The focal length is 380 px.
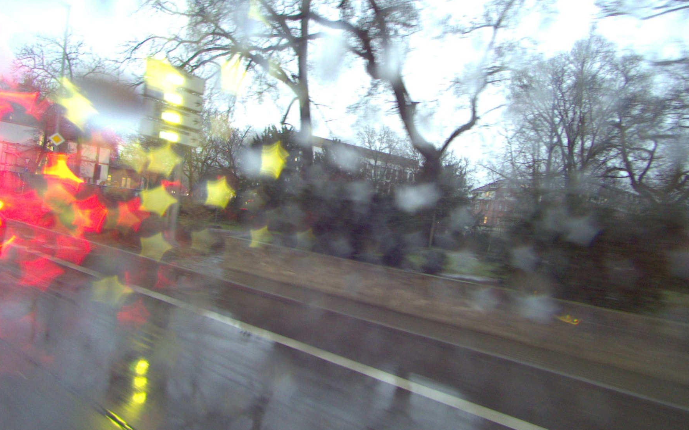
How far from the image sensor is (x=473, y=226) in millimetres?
48880

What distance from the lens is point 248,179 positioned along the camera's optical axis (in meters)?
37.5

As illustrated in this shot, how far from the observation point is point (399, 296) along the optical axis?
280 inches

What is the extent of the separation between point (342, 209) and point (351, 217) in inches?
12.0

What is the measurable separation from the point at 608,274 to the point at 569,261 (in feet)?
2.02

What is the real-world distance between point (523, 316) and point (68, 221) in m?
16.0

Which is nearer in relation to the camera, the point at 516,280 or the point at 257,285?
the point at 516,280

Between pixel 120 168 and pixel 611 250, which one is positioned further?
pixel 120 168

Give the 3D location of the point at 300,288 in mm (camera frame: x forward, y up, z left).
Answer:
(8314, -1528, 941)

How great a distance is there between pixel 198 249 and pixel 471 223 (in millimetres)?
41605

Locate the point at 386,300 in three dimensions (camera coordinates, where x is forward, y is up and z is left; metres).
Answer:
(7.23, -1.57, -0.80)

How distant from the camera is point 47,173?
16.2 metres

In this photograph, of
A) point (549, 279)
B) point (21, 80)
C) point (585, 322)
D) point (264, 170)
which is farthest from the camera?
point (264, 170)

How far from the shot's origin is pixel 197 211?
49.4ft

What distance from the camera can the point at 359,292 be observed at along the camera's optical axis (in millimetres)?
7610

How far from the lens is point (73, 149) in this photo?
1665cm

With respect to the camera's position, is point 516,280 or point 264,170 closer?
point 516,280

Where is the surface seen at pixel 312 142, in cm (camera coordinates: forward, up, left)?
(2056, 366, 165)

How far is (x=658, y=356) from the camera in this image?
4999 mm

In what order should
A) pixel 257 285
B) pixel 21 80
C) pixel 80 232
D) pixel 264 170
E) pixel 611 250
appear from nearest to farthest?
pixel 611 250, pixel 257 285, pixel 80 232, pixel 21 80, pixel 264 170

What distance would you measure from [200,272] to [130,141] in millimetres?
5083

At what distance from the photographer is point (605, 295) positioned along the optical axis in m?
6.64

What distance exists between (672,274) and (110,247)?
13296 mm
